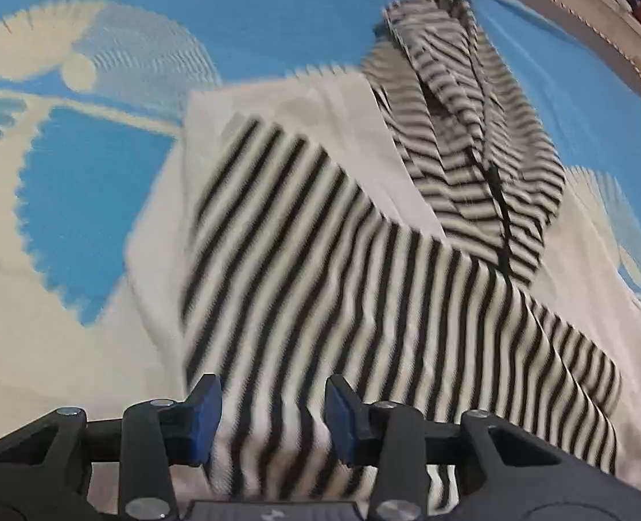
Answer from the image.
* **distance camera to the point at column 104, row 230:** 0.23 meters
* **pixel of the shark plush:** Can't see any shark plush
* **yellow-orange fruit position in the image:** Yellow-orange fruit not visible
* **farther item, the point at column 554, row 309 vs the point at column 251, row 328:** The point at column 554, row 309
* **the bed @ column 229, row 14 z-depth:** 0.37 meters
